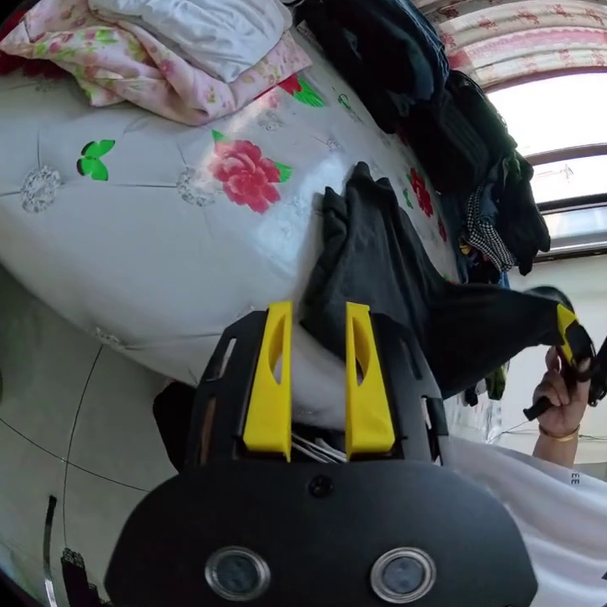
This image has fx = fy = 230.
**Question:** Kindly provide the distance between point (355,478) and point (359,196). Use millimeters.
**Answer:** 324

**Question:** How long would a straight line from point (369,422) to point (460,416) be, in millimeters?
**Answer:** 856

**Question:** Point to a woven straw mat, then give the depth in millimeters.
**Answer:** not in view

